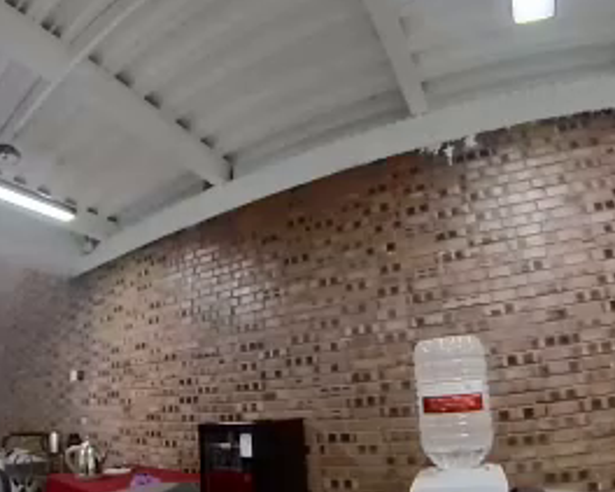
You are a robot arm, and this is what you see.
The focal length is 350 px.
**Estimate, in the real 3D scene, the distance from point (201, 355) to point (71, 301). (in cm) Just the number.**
212.2

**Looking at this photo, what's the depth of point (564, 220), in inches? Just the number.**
57.5

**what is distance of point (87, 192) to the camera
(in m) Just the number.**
2.981

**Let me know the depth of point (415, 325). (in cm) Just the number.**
164.7

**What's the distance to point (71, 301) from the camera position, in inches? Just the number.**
133.2

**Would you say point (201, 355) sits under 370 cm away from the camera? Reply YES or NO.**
YES.

